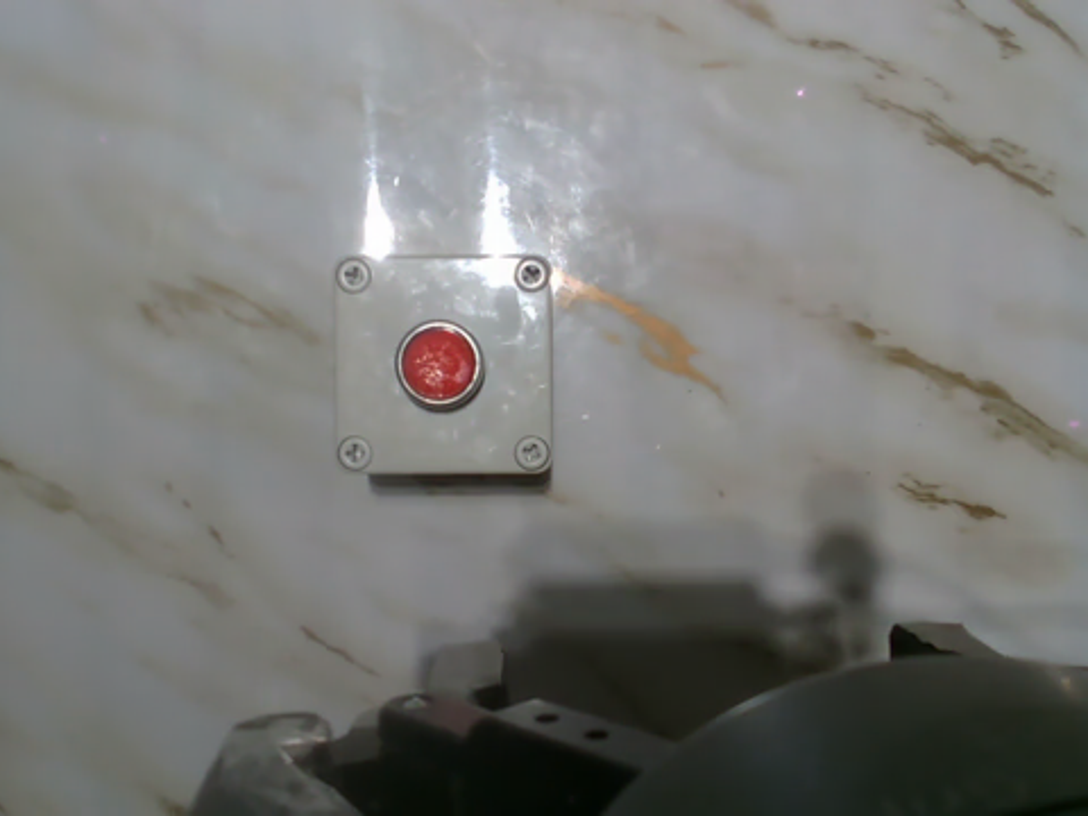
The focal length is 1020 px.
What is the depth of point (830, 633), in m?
0.429
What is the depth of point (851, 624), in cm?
42.9
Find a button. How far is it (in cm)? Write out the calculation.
Position in the image: (438, 361)
Opposite edges: (439, 323), (439, 409)
Size in pixels = 409 − 323 = 86 px
Actual size ≈ 2.8 cm
Depth = focal length × actual size ÷ size in pixels = 1020 × 2.8 ÷ 86 = 33.2 cm
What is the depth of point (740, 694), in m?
0.430
